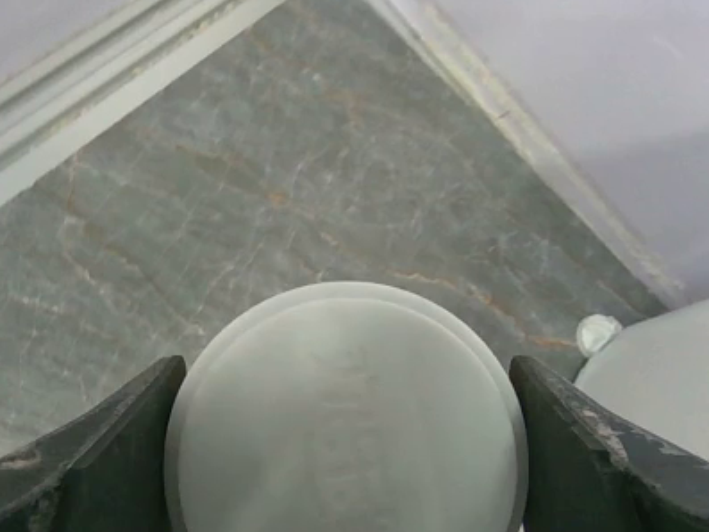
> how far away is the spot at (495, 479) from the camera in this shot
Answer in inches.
4.7
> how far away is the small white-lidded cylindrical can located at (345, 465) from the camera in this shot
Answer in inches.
4.7
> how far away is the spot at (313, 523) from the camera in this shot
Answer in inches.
4.6
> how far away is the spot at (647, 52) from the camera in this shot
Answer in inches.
17.4
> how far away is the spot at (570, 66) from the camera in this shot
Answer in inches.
19.2
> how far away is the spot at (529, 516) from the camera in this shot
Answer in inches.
4.8
